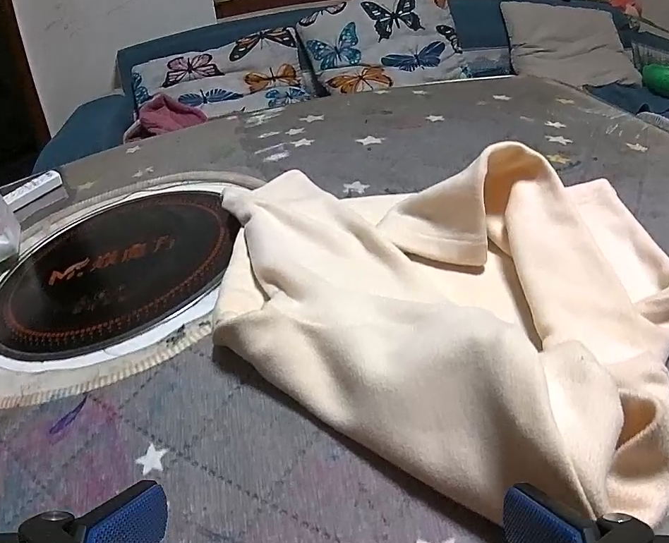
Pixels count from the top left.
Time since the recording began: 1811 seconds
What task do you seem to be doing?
I seem to be handling a cream-coloured garment, perhaps to fold it or spread it out.
depth from camera for the point at (x=456, y=420)
Use a full sentence.
The point at (x=456, y=420) lies at roughly 18.4 cm from the camera.
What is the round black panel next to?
The round black panel is next to the cream-coloured garment.
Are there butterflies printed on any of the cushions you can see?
Yes, some of the cushions in the background have butterflies printed on them.
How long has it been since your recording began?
It has been 1811 seconds since the recording began.
